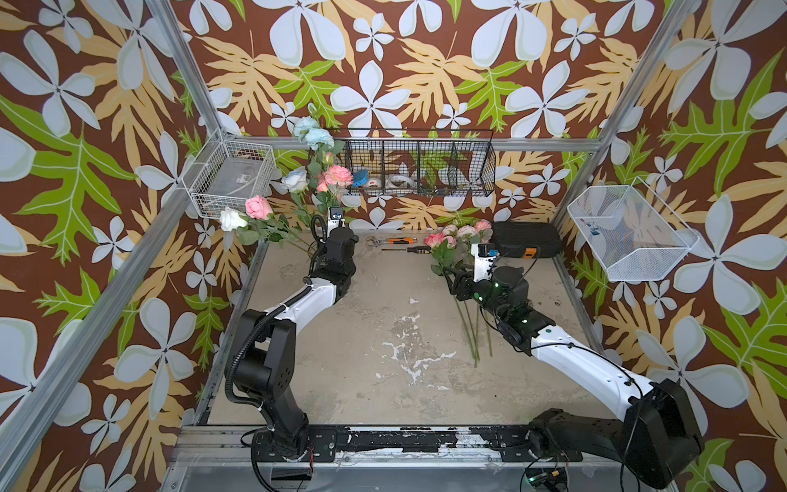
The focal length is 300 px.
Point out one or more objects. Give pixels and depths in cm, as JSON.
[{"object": "single pink rose stem", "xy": [450, 231], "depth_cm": 118.0}, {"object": "black yellow screwdriver", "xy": [426, 249], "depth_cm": 114.2}, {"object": "black zip case", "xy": [531, 239], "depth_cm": 120.3}, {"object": "orange black adjustable wrench", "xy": [370, 240], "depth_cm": 119.7}]
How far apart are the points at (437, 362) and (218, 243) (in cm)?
78.1
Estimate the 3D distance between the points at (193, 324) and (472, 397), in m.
0.802
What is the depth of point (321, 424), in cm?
79.4
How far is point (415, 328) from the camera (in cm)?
96.3
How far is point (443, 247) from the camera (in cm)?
112.4
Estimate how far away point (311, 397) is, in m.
0.834
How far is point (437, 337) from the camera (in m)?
0.948
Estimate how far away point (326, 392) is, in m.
0.843
